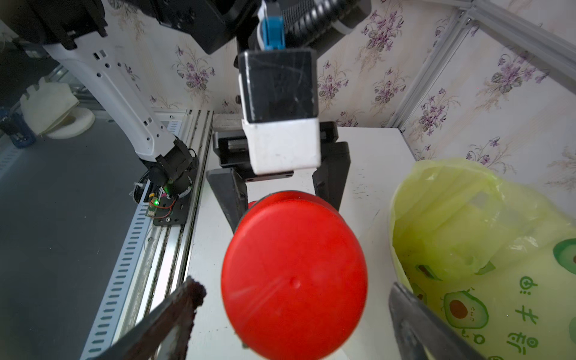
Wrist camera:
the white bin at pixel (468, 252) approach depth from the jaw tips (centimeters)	16.9
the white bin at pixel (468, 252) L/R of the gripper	right
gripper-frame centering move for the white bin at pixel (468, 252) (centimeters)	right: 27.1 and down: 14.4
